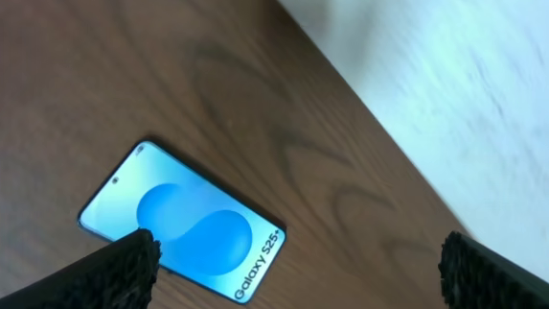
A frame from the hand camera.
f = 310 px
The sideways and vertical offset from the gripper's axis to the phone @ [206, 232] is 0.078m left and 0.109m down.
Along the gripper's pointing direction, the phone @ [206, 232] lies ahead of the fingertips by 0.124m.
